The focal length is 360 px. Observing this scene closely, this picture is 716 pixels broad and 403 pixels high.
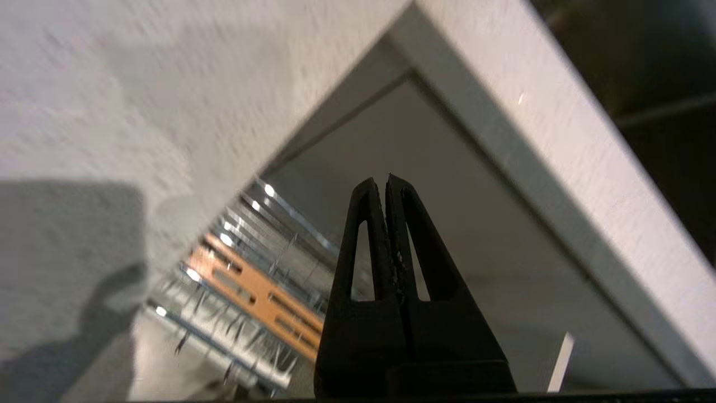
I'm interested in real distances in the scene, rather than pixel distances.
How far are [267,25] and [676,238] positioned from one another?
465 mm

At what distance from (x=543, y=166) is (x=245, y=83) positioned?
247 millimetres

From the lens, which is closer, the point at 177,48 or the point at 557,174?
the point at 177,48

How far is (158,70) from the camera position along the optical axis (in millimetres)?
171

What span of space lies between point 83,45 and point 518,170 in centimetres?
30.5

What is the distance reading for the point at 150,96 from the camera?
16.8cm

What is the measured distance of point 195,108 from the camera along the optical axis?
6.96 inches

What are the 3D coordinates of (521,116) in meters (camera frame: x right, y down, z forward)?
(0.135, -0.074, 0.299)

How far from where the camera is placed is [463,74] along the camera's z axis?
0.283 m

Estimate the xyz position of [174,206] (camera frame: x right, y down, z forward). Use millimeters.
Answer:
(-83, 0, 166)

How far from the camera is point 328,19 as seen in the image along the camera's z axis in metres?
0.222

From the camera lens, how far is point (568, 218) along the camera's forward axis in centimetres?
33.0

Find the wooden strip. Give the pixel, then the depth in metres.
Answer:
(258,294), 0.454 metres

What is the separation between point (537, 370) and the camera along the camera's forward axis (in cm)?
38.6

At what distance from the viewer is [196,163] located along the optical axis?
17.3cm

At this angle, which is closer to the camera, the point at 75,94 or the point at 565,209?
the point at 75,94

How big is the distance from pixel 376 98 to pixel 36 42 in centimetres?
27.7
